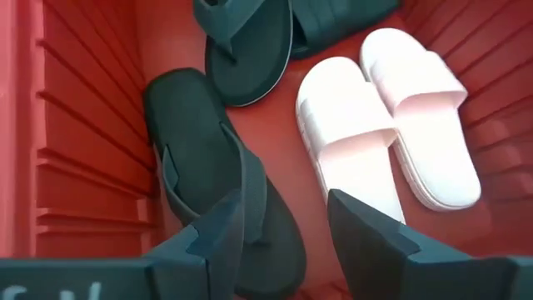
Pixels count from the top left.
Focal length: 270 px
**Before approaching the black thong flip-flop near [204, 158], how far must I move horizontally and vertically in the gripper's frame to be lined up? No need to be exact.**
Move the gripper 8 centimeters left and 6 centimeters down.

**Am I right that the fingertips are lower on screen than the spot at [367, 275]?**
No.

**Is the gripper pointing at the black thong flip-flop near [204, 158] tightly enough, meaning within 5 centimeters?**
no

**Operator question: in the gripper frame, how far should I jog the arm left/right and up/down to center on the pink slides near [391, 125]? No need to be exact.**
The in-plane displacement from the gripper axis to the pink slides near [391, 125] amounts to 13 centimeters right and 2 centimeters down.

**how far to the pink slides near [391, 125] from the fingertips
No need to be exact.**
About 23 centimeters straight-line.

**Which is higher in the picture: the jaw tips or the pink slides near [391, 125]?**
In the picture, the pink slides near [391, 125] appears higher than the jaw tips.

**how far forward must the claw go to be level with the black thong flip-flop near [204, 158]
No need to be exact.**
About 18 centimeters.

